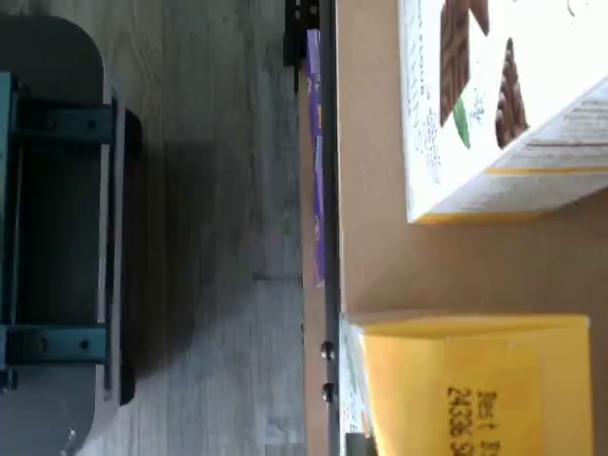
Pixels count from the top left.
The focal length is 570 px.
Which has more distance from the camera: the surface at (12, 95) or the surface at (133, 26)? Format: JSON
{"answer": "surface at (133, 26)"}
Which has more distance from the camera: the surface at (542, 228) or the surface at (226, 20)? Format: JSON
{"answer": "surface at (226, 20)"}
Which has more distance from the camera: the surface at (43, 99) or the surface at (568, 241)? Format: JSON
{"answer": "surface at (43, 99)"}
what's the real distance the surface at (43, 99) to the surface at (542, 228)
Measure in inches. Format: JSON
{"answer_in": 22}
